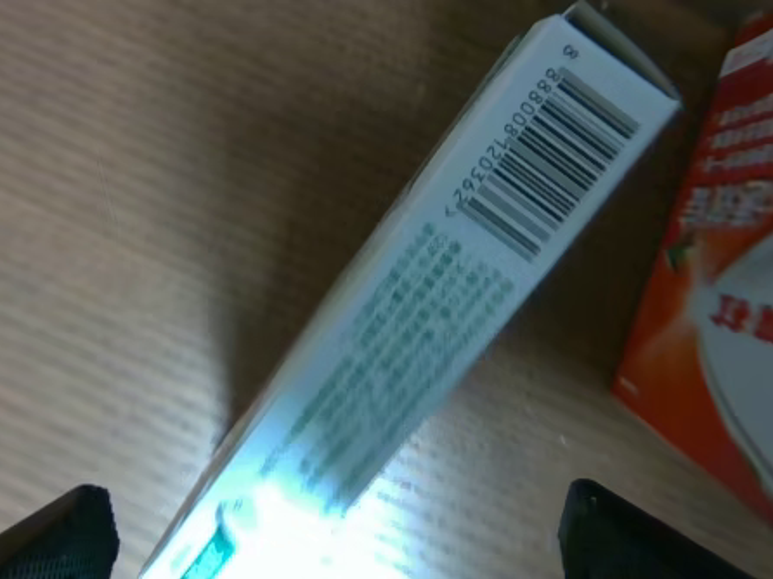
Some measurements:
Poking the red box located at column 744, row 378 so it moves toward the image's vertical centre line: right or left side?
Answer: right
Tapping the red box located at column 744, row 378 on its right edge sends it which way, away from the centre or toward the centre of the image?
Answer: toward the centre
